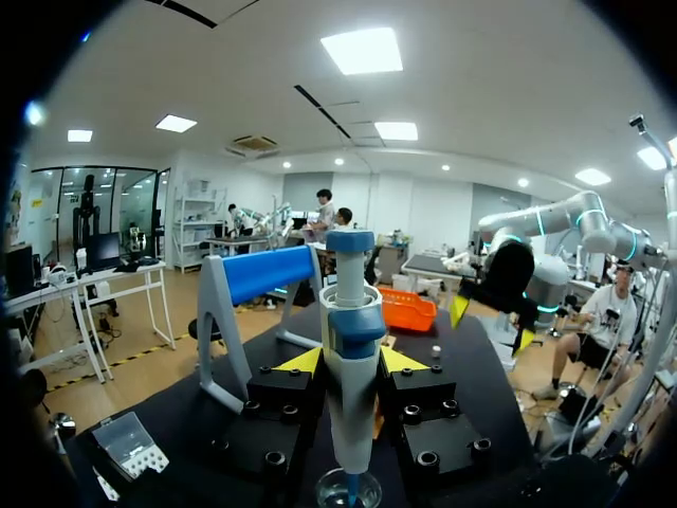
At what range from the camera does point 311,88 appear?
1.928 m

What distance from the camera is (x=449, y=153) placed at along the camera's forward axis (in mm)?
3400

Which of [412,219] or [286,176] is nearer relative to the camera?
[412,219]

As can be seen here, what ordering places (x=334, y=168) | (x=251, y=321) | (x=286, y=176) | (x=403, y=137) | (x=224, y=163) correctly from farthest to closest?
(x=286, y=176)
(x=334, y=168)
(x=224, y=163)
(x=403, y=137)
(x=251, y=321)

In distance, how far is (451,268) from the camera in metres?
2.017

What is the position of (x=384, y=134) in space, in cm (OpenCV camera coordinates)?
(55.2, -206.4, 311.5)

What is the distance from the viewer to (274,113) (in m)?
2.522

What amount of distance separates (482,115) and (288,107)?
8.202 feet

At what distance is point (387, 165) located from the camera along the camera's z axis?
185.56 inches

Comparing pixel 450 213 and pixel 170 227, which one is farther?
pixel 450 213

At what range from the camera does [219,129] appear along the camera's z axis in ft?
9.213

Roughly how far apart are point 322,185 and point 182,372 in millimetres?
5663

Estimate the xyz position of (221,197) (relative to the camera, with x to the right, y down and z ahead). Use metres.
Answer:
(-2.970, -1.568, 4.442)

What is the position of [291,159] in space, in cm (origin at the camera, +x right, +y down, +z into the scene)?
(-134.4, -243.9, 466.4)

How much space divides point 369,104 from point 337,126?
866mm

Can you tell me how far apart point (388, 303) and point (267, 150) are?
4747mm

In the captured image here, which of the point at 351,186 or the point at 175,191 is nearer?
the point at 175,191

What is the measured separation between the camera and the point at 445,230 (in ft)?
16.658

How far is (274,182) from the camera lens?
6144mm

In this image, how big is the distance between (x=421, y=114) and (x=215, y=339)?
3.233 m

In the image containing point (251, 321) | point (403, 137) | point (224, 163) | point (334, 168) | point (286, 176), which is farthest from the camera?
point (286, 176)

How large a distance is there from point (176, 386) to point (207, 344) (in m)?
0.155

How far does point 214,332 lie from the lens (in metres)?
1.205
